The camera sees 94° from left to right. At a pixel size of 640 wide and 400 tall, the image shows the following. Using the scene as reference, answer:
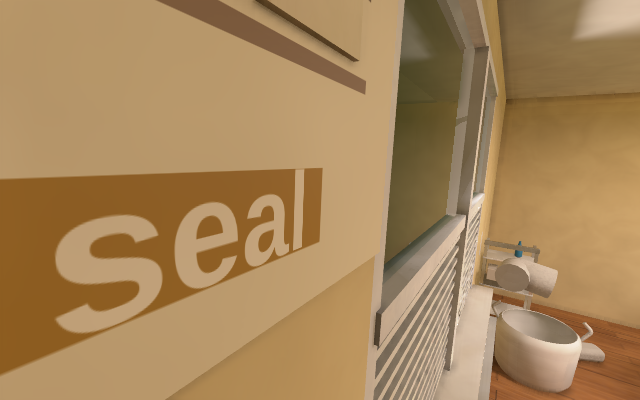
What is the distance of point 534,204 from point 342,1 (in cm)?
461.3

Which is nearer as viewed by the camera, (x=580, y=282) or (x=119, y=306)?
(x=119, y=306)

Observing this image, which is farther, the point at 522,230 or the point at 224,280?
the point at 522,230

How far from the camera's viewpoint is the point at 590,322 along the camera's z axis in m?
3.603

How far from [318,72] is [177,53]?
0.422 feet

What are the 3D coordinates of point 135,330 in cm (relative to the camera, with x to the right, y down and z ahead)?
(-9.1, 6.4, 14.6)

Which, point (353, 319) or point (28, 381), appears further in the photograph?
point (353, 319)

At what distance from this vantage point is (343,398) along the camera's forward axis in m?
0.429

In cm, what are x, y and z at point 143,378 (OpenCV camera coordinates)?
(-9.1, 9.2, 15.3)

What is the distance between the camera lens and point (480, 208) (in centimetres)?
243.4

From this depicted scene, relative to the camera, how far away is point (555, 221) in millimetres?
3814

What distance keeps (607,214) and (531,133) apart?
1277 millimetres

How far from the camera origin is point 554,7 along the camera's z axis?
5.162 ft

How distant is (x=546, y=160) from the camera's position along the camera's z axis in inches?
149.42

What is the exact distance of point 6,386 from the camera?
109 millimetres

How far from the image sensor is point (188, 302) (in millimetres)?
170

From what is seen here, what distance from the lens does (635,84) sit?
2.986 m

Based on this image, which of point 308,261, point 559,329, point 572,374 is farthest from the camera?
point 559,329

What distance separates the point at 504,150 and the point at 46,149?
4746 millimetres

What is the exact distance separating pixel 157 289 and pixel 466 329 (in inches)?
86.63

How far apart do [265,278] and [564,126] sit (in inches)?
185.02

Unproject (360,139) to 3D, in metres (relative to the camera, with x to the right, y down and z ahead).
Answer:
(0.045, -0.068, 0.333)

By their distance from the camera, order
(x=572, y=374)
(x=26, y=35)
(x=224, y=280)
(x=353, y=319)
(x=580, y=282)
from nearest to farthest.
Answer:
(x=26, y=35)
(x=224, y=280)
(x=353, y=319)
(x=572, y=374)
(x=580, y=282)
